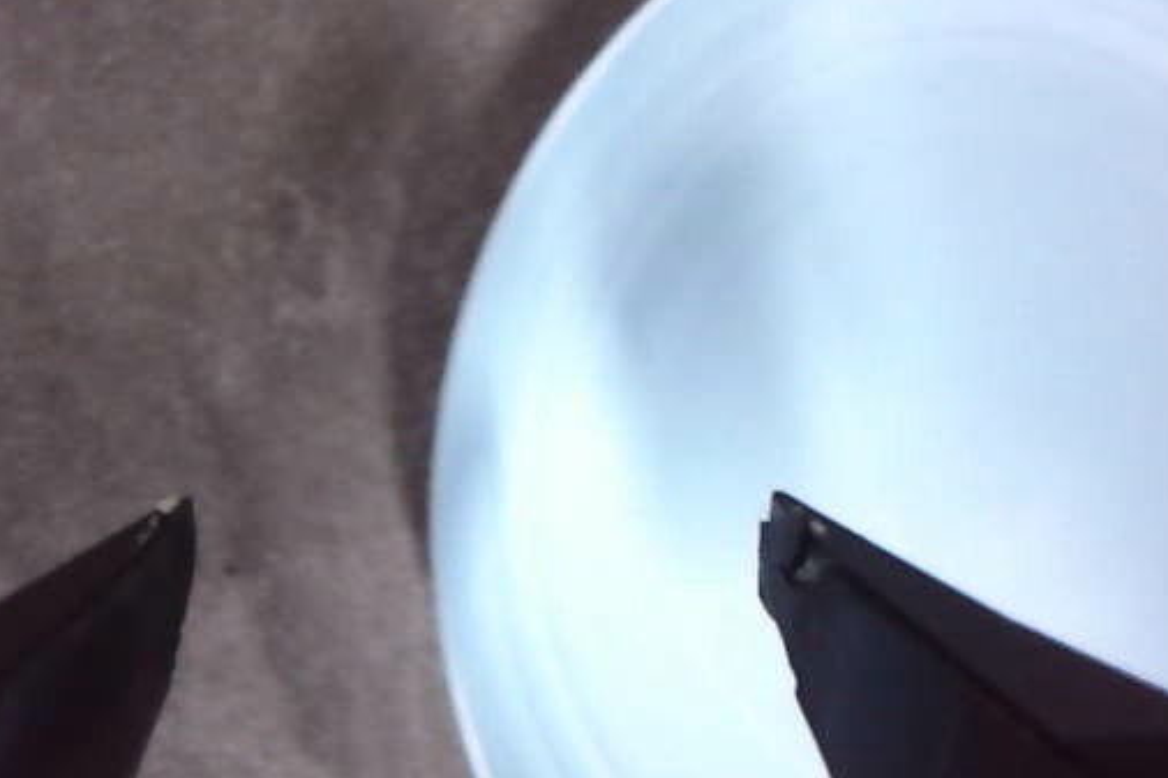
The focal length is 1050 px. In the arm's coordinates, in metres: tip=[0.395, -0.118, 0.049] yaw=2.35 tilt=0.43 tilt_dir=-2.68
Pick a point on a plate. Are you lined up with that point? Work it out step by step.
Plate: at (843, 243)
Spot straight below the gripper: (458, 509)
Gap right in the picture ≈ 0.068 m
Gap up in the picture ≈ 0.041 m
Picture right, in the arm's axes = (cos(yaw), sin(yaw)) = (cos(2.35), sin(2.35)) = (-0.703, 0.711)
Picture up, in the arm's axes = (-sin(yaw), cos(yaw)) = (-0.711, -0.703)
Move = gap right × picture right + gap up × picture up = 0.068 × (-0.703, 0.711) + 0.041 × (-0.711, -0.703) = (-0.077, 0.020) m
Target = tip + move = (0.395, -0.118) + (-0.077, 0.020) = (0.318, -0.098) m
Distance to move = √((-0.077)² + 0.020²) = 0.080 m
Lined up (within 0.02 m)? 0.080 ≥ 0.02, so no
